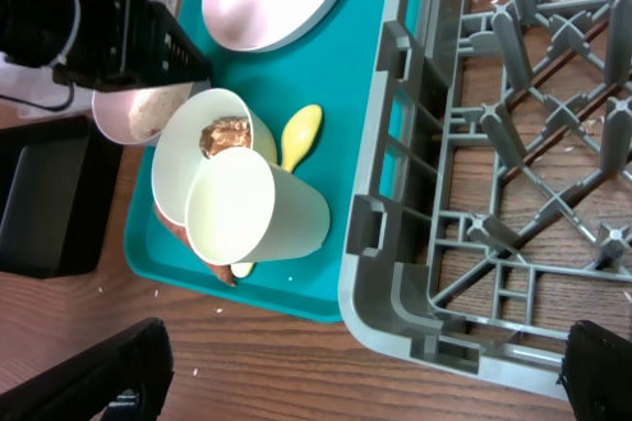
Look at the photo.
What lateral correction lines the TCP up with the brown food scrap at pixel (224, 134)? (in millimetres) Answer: Left by 131 mm
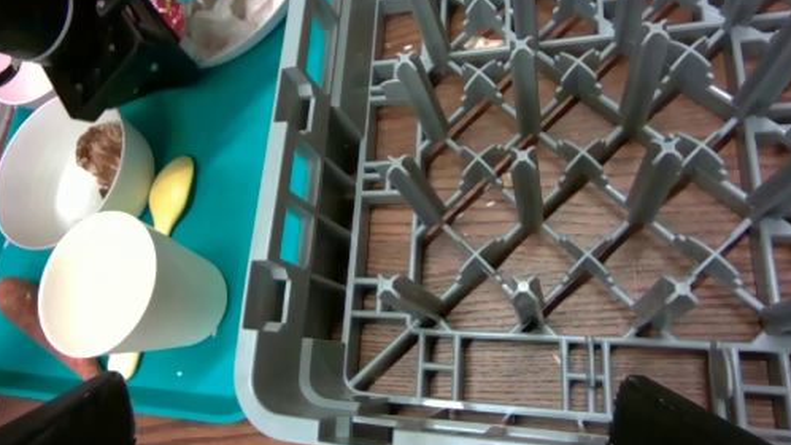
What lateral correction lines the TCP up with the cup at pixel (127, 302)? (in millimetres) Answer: Left by 125 mm
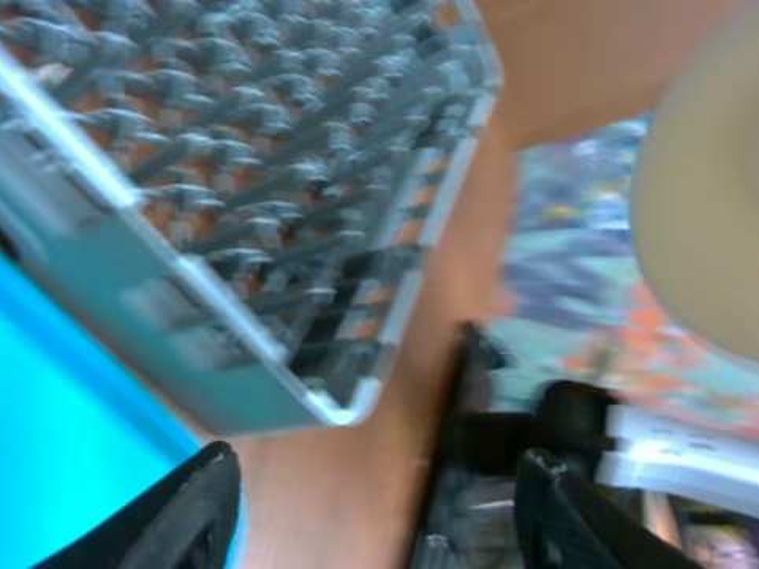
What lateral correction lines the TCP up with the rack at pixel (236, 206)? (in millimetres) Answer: Left by 98 mm
